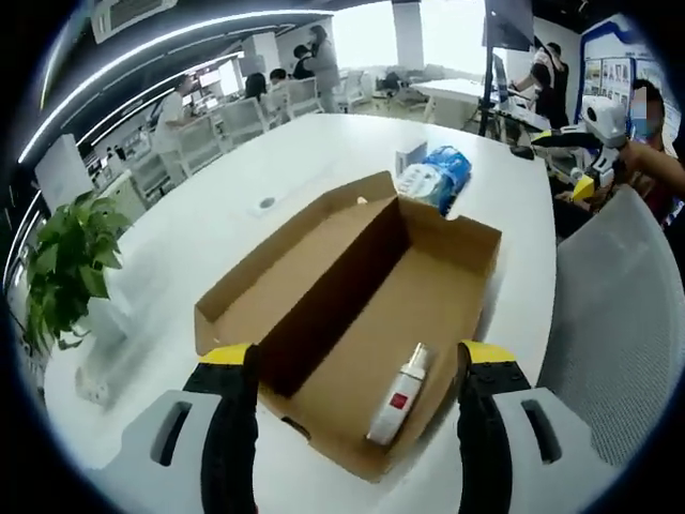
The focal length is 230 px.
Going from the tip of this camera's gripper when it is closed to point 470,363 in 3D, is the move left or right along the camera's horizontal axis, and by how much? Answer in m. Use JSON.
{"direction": "right", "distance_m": 0.055}

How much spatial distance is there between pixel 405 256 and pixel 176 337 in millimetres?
411

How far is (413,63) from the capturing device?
3427 millimetres

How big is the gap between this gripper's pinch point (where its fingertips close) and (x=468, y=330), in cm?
13.8

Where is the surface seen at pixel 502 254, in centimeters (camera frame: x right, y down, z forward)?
(25.4, 0.9, 32.3)

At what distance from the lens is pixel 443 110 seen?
214.1 cm

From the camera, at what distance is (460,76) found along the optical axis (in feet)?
10.16

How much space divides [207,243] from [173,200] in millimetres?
417

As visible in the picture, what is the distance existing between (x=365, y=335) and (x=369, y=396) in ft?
0.26

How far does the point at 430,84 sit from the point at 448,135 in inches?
73.13

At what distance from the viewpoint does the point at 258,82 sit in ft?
5.69

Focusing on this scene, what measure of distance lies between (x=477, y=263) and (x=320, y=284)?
220 mm

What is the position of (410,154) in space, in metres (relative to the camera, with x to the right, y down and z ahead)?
(0.130, -0.209, 0.463)

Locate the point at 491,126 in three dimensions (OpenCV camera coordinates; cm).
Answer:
(142.8, -124.5, 174.4)

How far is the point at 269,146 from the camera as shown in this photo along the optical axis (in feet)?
2.58

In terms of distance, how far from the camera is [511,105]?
701 millimetres

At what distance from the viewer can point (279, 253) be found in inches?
13.85

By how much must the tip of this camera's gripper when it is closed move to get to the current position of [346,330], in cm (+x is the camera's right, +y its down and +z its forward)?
(-0.5, 5.2, 14.9)

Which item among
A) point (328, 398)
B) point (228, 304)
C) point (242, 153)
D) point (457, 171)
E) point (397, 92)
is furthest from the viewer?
point (397, 92)

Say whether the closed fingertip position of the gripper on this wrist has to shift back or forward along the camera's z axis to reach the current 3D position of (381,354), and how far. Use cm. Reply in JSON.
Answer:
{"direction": "forward", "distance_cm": 12.2}

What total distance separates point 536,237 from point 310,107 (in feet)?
9.65

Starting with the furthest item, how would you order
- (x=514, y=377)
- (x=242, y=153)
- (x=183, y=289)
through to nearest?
(x=242, y=153), (x=183, y=289), (x=514, y=377)

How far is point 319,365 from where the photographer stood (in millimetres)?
244

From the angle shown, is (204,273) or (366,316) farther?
(204,273)

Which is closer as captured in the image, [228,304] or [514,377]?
[514,377]

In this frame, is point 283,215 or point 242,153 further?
point 242,153

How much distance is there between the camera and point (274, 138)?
2.782 feet
